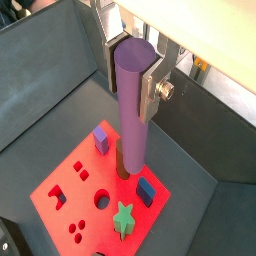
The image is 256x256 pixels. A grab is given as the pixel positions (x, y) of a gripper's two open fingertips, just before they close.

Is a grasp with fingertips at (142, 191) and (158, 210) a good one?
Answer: No

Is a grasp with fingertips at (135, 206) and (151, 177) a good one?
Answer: Yes

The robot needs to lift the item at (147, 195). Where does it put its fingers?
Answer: [[132, 190], [156, 198]]

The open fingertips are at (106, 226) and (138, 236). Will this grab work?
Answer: Yes

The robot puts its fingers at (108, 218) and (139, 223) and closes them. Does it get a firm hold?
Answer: Yes

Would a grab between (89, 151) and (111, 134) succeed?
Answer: Yes

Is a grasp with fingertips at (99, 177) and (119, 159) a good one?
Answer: No

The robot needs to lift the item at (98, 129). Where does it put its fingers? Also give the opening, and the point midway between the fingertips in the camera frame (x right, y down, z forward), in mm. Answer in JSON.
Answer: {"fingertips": [[94, 149], [107, 134]], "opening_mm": 44, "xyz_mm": [-59, 26, 387]}

